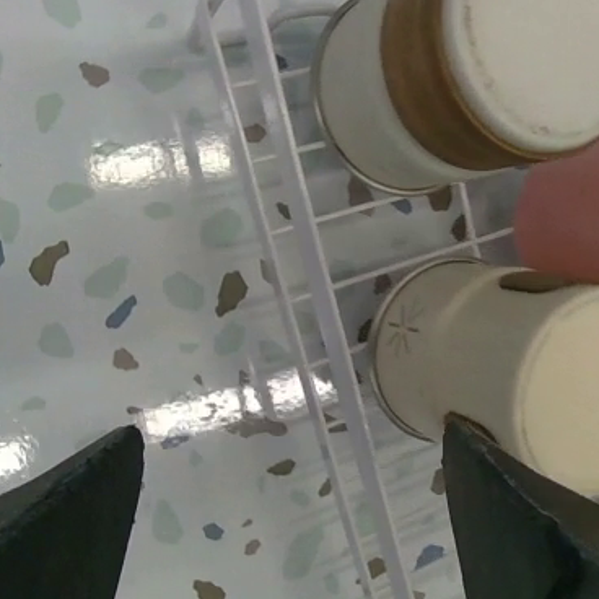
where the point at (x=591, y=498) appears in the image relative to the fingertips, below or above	Below
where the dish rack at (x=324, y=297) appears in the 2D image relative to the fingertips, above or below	Above
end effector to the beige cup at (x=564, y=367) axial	0.030 m
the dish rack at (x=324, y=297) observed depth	0.177 m
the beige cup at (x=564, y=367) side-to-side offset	Right 0.074 m
